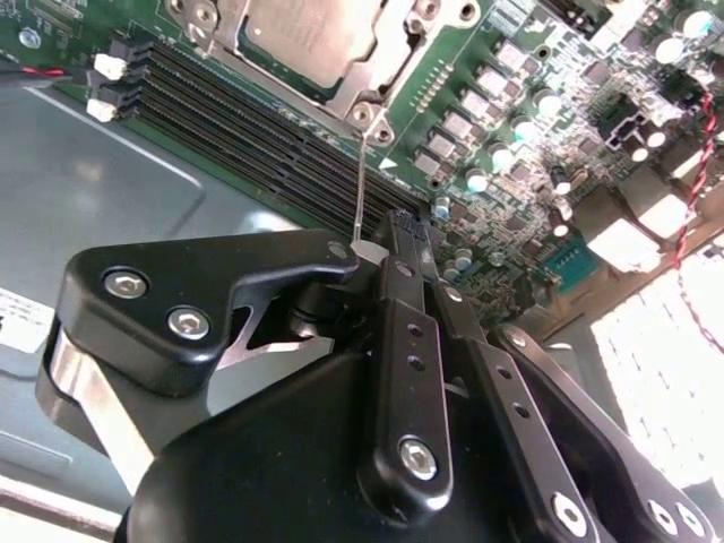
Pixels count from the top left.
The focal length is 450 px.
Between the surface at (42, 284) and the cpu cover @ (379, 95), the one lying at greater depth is the cpu cover @ (379, 95).
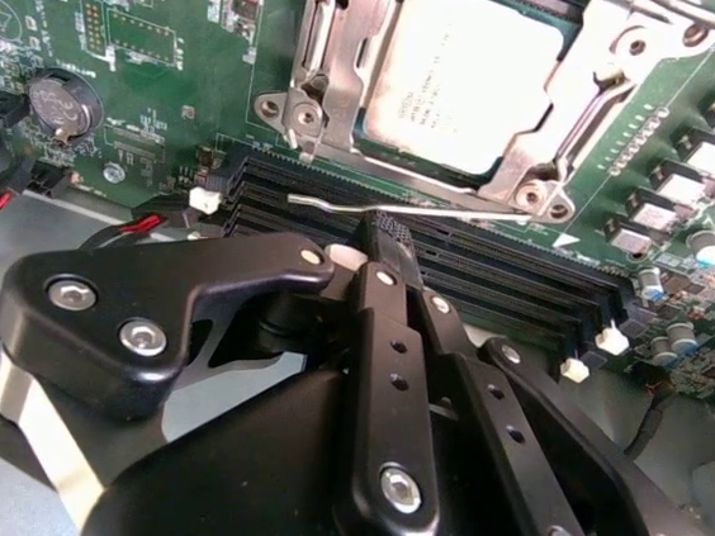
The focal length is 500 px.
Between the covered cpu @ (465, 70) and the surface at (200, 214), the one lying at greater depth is the surface at (200, 214).
